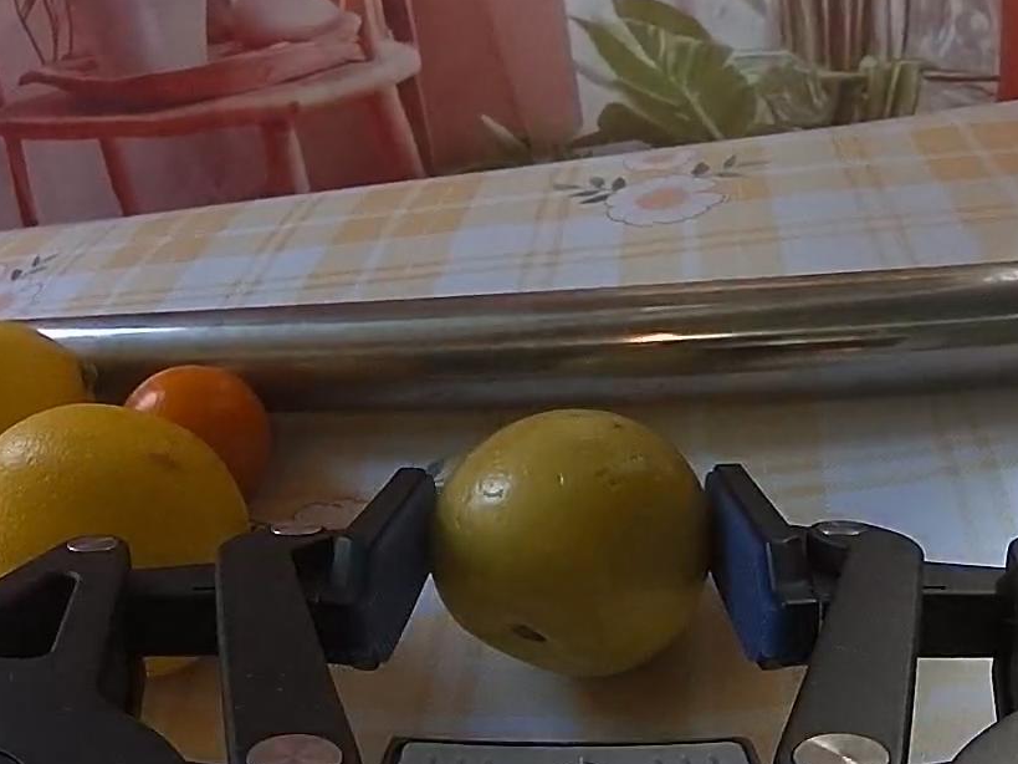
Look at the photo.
| object width the lemon located at (574, 524) | 0.039 meters. |
| the lemon located at (574, 524) z-depth | 0.122 meters. |
